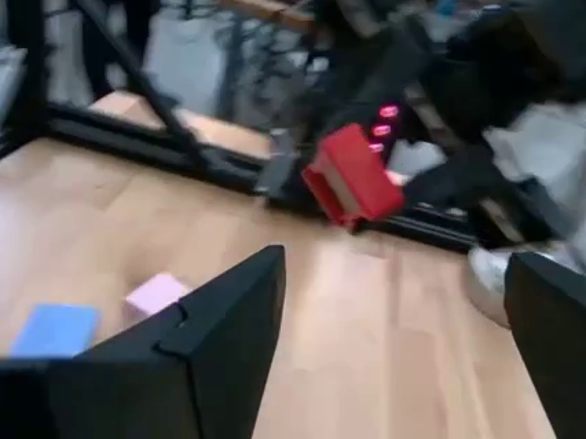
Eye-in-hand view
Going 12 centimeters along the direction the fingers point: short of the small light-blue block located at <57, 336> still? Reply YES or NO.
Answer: YES
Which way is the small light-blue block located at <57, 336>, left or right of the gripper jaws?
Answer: left
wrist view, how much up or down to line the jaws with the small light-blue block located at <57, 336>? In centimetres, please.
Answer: down by 16.1 centimeters
